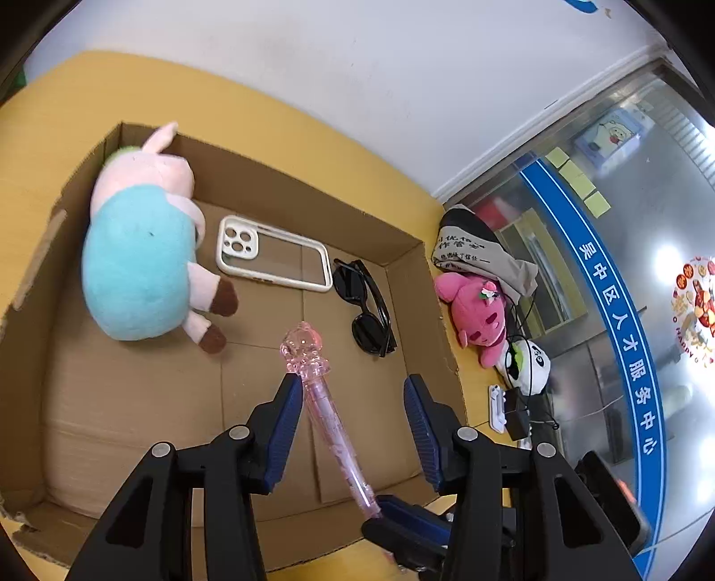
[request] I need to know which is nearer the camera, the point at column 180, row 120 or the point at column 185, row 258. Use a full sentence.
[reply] Of the two, the point at column 180, row 120 and the point at column 185, row 258, the one nearest the camera is the point at column 185, row 258.
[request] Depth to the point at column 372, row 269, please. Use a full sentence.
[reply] From the lens, the point at column 372, row 269 is about 0.436 meters away.
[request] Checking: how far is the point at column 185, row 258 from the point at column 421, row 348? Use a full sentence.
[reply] As the crow flies, the point at column 185, row 258 to the point at column 421, row 348 is 0.313 meters.
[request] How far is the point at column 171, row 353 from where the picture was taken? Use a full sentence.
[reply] From where the picture was taken, the point at column 171, row 353 is about 0.191 meters away.
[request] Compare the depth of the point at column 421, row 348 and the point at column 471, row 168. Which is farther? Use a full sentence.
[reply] Comparing the point at column 471, row 168 and the point at column 421, row 348, the more distant object is the point at column 471, row 168.
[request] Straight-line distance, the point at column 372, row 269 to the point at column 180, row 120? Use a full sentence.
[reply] The actual distance between the point at column 372, row 269 and the point at column 180, row 120 is close to 0.418 meters.
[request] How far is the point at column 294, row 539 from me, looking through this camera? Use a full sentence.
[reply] The point at column 294, row 539 appears at a camera distance of 0.146 meters.
